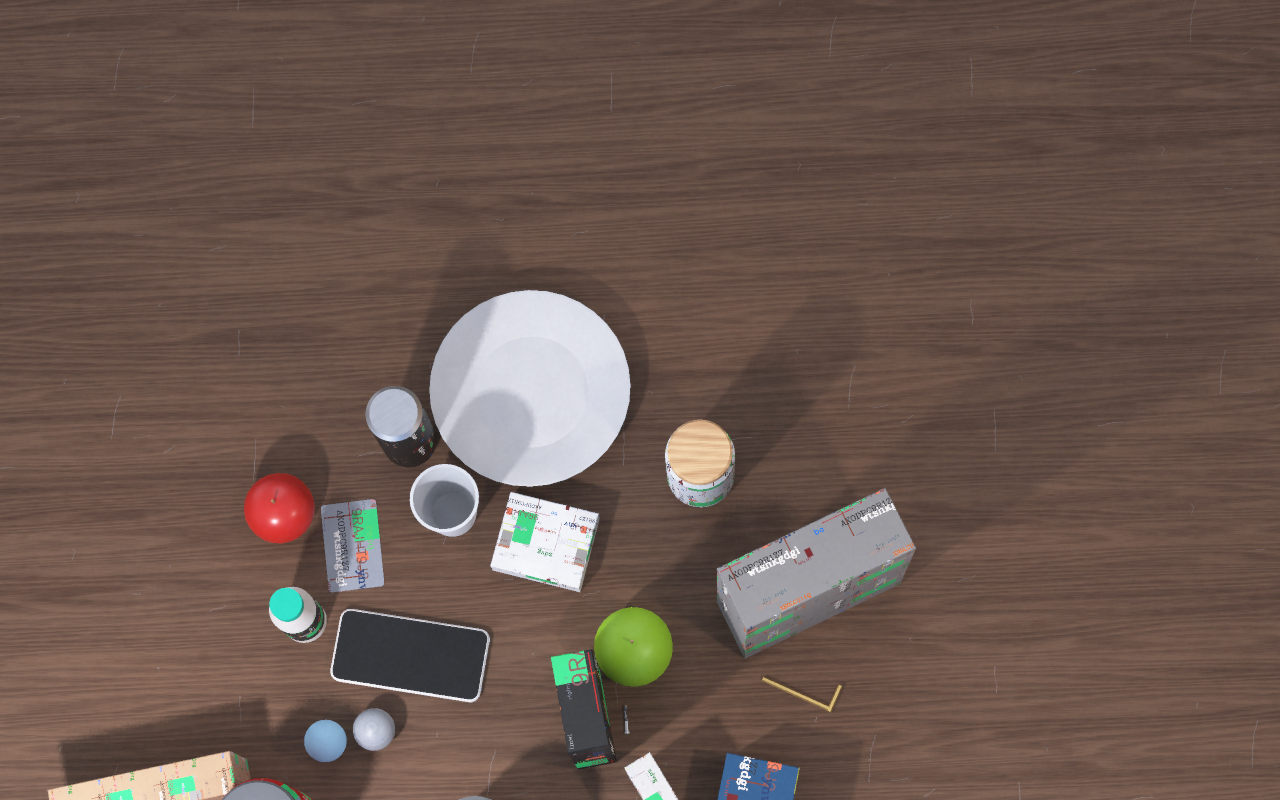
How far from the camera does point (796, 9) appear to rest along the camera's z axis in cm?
267.6

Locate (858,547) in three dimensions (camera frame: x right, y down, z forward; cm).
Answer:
(19.3, 13.0, 234.1)

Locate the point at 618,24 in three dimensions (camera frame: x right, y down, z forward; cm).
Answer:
(-2.2, -37.9, 267.8)

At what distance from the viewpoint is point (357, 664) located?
2537 millimetres

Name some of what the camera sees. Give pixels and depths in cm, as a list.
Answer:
- card (352, 545): 257.0 cm
- can (401, 426): 245.7 cm

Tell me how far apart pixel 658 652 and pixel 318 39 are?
721mm

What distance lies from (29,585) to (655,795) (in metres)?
0.646

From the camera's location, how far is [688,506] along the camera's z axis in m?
2.569

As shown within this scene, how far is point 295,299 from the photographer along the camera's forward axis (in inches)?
103.37

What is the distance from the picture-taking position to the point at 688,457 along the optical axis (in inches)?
96.74

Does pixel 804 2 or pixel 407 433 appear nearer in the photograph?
pixel 407 433

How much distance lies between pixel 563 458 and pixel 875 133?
0.452 meters

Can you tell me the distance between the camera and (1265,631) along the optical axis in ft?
8.289

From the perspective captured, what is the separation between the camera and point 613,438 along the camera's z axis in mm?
2562

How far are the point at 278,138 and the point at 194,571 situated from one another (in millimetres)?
443

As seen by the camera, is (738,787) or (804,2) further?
(804,2)

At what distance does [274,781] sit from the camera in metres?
2.398
